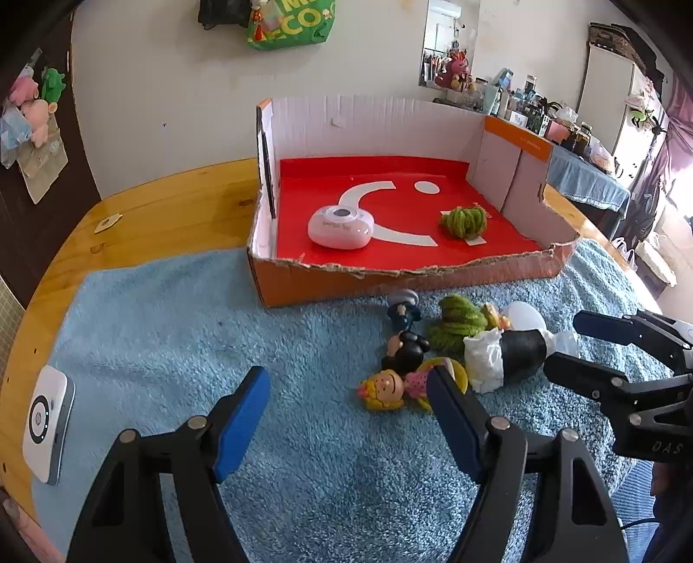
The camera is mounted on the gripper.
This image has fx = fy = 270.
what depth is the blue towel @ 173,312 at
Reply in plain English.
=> The z-distance from the camera to the blue towel @ 173,312 is 16.7 centimetres.
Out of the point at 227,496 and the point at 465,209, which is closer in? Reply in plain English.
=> Looking at the point at 227,496 and the point at 465,209, the camera sits closer to the point at 227,496.
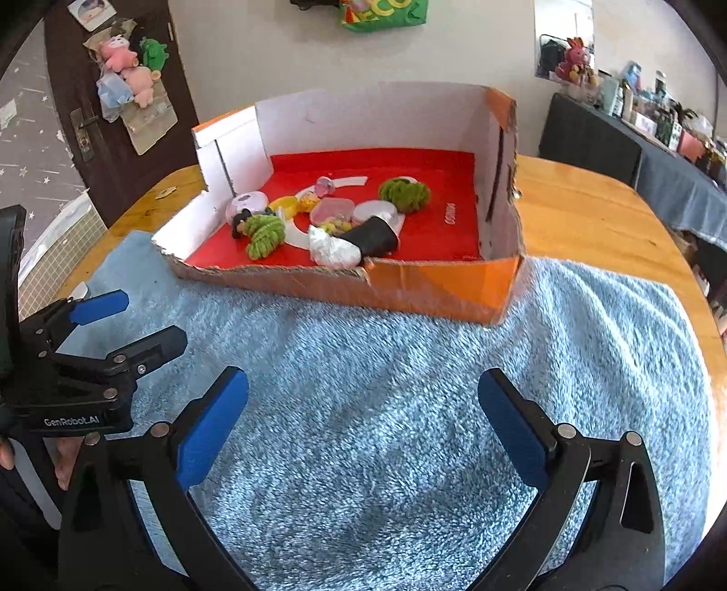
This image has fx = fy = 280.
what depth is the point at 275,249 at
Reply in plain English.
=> The z-distance from the camera to the point at 275,249 is 22.3 centimetres.
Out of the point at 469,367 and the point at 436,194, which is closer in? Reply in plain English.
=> Looking at the point at 469,367 and the point at 436,194, the camera sits closer to the point at 469,367.
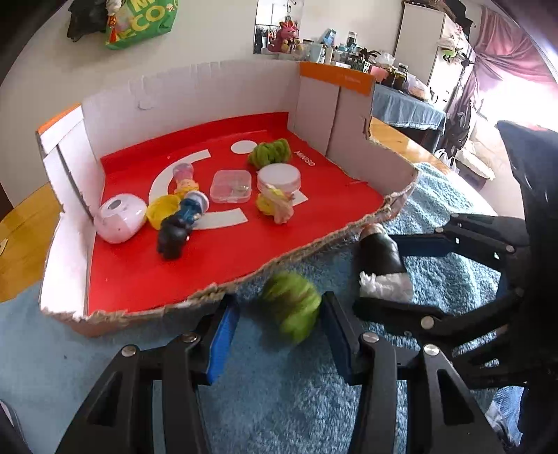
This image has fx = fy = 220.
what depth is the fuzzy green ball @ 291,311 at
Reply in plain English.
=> The z-distance from the camera to the fuzzy green ball @ 291,311 is 10.0 centimetres.
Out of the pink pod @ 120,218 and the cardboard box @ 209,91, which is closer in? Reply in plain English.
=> Looking at the pink pod @ 120,218 and the cardboard box @ 209,91, the camera sits closer to the pink pod.
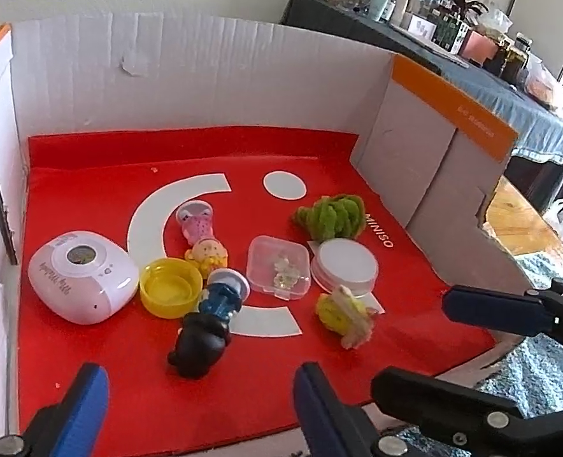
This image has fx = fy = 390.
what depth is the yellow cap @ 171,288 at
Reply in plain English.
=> The z-distance from the camera to the yellow cap @ 171,288 is 18.2 centimetres.
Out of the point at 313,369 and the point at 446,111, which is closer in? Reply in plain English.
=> Looking at the point at 313,369 and the point at 446,111, the camera sits closer to the point at 313,369.
